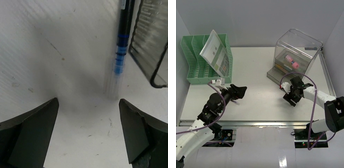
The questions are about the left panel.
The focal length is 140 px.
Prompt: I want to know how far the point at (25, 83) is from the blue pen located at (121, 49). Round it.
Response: approx. 0.10 m

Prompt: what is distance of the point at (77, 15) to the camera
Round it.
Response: approx. 0.11 m

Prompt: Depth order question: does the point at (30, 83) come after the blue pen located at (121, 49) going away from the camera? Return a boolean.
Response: true

